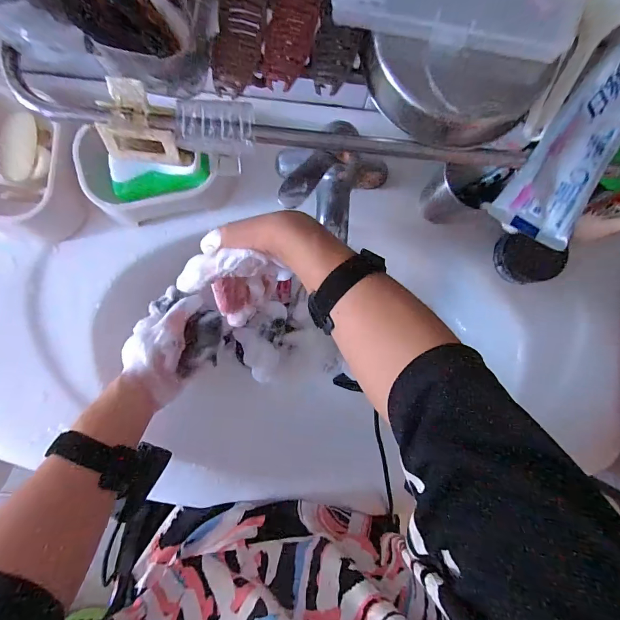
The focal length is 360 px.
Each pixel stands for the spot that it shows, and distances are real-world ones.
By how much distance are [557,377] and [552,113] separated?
351 mm

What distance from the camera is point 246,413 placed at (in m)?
0.570

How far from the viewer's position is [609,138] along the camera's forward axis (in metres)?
0.248

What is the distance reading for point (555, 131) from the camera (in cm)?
24.5

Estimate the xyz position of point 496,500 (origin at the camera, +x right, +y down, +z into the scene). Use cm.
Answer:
(11.4, 11.6, 22.0)

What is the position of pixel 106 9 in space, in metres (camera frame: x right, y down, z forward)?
(-0.109, -0.162, 0.198)

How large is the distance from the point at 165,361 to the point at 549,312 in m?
0.464

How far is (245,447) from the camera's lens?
571 millimetres

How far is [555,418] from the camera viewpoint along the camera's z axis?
47.2cm

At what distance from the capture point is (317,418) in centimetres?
56.9

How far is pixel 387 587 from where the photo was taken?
11.17 inches

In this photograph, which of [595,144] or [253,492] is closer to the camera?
[595,144]

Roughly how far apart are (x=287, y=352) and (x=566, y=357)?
15.04 inches

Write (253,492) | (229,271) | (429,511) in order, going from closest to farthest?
(429,511), (229,271), (253,492)

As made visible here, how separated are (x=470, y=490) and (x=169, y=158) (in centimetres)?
30.8

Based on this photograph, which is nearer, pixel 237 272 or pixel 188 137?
pixel 188 137

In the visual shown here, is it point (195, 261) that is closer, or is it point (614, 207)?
point (195, 261)

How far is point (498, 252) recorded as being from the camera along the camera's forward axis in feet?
1.514

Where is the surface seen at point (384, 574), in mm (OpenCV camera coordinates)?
(61, 216, 299)

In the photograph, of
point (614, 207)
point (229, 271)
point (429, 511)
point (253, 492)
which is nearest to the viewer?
point (429, 511)

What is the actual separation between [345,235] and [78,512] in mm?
345

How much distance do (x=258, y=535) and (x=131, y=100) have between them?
40.1 cm

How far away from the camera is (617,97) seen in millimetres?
240
